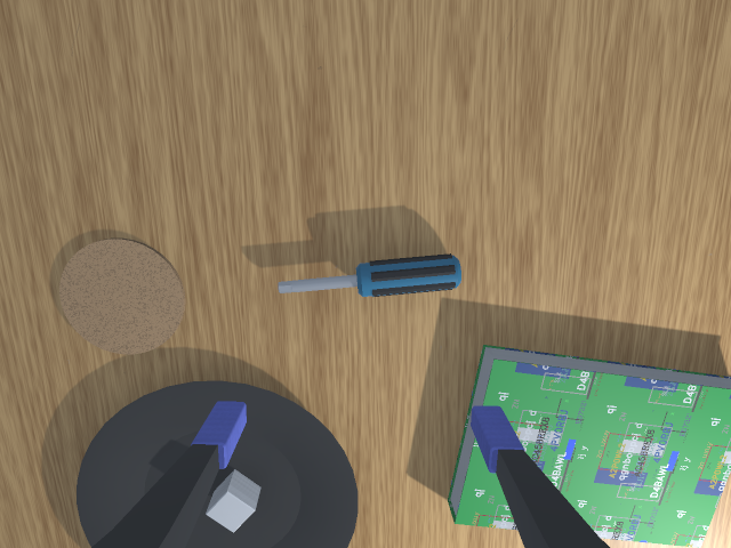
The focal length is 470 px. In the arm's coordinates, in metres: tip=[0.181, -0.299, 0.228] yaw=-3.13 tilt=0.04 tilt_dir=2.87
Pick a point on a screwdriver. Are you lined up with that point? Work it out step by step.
Screwdriver: pixel (390, 276)
Where the gripper would land: (350, 261)
Offset right in the picture: about 0.027 m
Offset up in the picture: about -0.004 m
Picture right, in the arm's axes = (cos(yaw), sin(yaw)) = (cos(-3.13), sin(-3.13)) = (-1.000, -0.012)
Picture up, in the arm's axes = (-sin(yaw), cos(yaw)) = (0.012, -1.000)
Move = offset right * picture right + offset up * picture up = 0.027 * (-1.000, -0.012) + (-0.004) * (0.012, -1.000) = (-0.027, 0.004) m
New position = tip + move = (0.181, -0.299) + (-0.027, 0.004) = (0.154, -0.295) m
Distance to move = sqrt((-0.027)^2 + 0.004^2) = 0.027 m
Lined up (within 0.02 m)? 0.027 >= 0.02, so no
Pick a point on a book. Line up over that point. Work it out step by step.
Book: pixel (604, 443)
Where the gripper would land: (350, 261)
Offset right in the picture: about 0.197 m
Offset up in the picture: about -0.136 m
Picture right, in the arm's axes = (cos(yaw), sin(yaw)) = (cos(-3.13), sin(-3.13)) = (-1.000, -0.012)
Picture up, in the arm's axes = (-sin(yaw), cos(yaw)) = (0.012, -1.000)
Move = offset right * picture right + offset up * picture up = 0.197 * (-1.000, -0.012) + (-0.136) * (0.012, -1.000) = (-0.199, 0.134) m
New position = tip + move = (0.181, -0.299) + (-0.199, 0.134) = (-0.018, -0.165) m
Distance to move = sqrt((-0.199)^2 + 0.134^2) = 0.240 m
Lined up to begin with (within 0.02 m)? 0.240 >= 0.02, so no
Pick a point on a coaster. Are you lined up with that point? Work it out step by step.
Coaster: pixel (122, 296)
Where the gripper would land: (350, 261)
Offset right in the picture: about -0.165 m
Offset up in the picture: about -0.026 m
Picture right, in the arm's axes = (cos(yaw), sin(yaw)) = (cos(-3.13), sin(-3.13)) = (-1.000, -0.012)
Picture up, in the arm's axes = (-sin(yaw), cos(yaw)) = (0.012, -1.000)
Move = offset right * picture right + offset up * picture up = -0.165 * (-1.000, -0.012) + (-0.026) * (0.012, -1.000) = (0.165, 0.028) m
New position = tip + move = (0.181, -0.299) + (0.165, 0.028) = (0.346, -0.271) m
Distance to move = sqrt(0.165^2 + 0.028^2) = 0.167 m
Lined up (within 0.02 m)? 0.167 >= 0.02, so no
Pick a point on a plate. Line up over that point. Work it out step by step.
Plate: pixel (264, 454)
Where the gripper would land: (350, 261)
Offset right in the picture: about -0.068 m
Offset up in the picture: about -0.160 m
Picture right, in the arm's axes = (cos(yaw), sin(yaw)) = (cos(-3.13), sin(-3.13)) = (-1.000, -0.012)
Picture up, in the arm's axes = (-sin(yaw), cos(yaw)) = (0.012, -1.000)
Move = offset right * picture right + offset up * picture up = -0.068 * (-1.000, -0.012) + (-0.160) * (0.012, -1.000) = (0.066, 0.161) m
New position = tip + move = (0.181, -0.299) + (0.066, 0.161) = (0.247, -0.138) m
Distance to move = sqrt(0.066^2 + 0.161^2) = 0.174 m
Lined up to begin with (within 0.02 m)? 0.174 >= 0.02, so no
